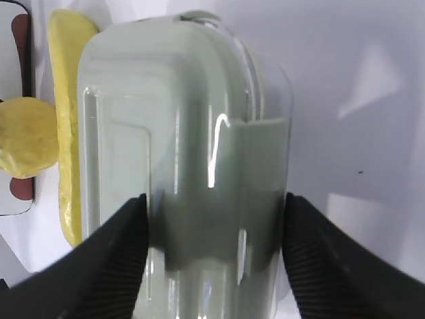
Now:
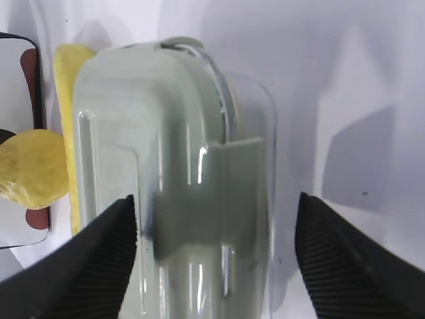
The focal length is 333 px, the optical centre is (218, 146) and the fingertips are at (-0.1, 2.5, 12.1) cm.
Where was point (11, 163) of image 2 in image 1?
out of view
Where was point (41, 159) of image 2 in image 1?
[29, 128]
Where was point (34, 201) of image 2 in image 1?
[20, 170]
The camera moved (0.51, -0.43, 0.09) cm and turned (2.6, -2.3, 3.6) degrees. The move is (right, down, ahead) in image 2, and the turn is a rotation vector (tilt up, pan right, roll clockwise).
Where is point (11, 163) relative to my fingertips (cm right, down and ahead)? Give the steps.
In image 1: out of view, so can't triangulate
Depth by eye ≈ 28.8 cm
Right of the camera ≈ -17.6 cm
Down from the camera ≈ 1.4 cm
From the fingertips = (right, down, depth) − fingertips = (-17.6, 1.4, 28.8) − (-0.1, 2.5, 12.1) = (-17.5, -1.1, 16.7) cm
Between the fingers? no
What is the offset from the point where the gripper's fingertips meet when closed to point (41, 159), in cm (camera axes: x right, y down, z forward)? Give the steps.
In image 1: (29, 128)
Lens distortion: small
Corrected for the turn = (29, 128) rotated by (-2.6, 2.3, -3.6) degrees = (46, 155)
Disparity in x = 46 − 41 = 5 px, too small to triangulate
Depth by eye ≈ 29.9 cm
Right of the camera ≈ -15.7 cm
Down from the camera ≈ 1.1 cm
From the fingertips = (right, down, depth) − fingertips = (-15.7, 1.1, 29.9) − (-0.1, 2.5, 12.1) = (-15.6, -1.4, 17.8) cm
Between the fingers? no
